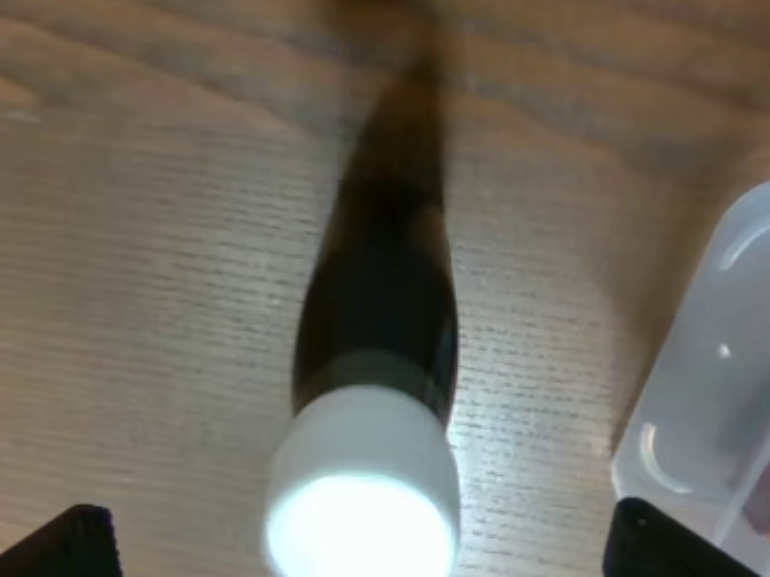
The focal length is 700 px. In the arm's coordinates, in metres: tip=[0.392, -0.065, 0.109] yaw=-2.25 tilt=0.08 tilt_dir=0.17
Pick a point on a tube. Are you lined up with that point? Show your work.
Tube: at (379, 336)
Spot straight below the gripper: (339, 524)
Gap right in the picture ≈ 0.005 m
Gap up in the picture ≈ 0.011 m
Picture right, in the arm's axes = (cos(yaw), sin(yaw)) = (cos(-2.25), sin(-2.25)) = (-0.628, -0.778)
Picture up, in the arm's axes = (-sin(yaw), cos(yaw)) = (0.778, -0.628)
Move = gap right * picture right + gap up * picture up = 0.005 * (-0.628, -0.778) + 0.011 * (0.778, -0.628) = (0.005, -0.011) m
Goal = tip + move = (0.392, -0.065) + (0.005, -0.011) = (0.397, -0.076) m
Length of the move = sqrt(0.005^2 + (-0.011)^2) = 0.012 m
Lined up (within 0.02 m)? 0.012 < 0.02, so yes
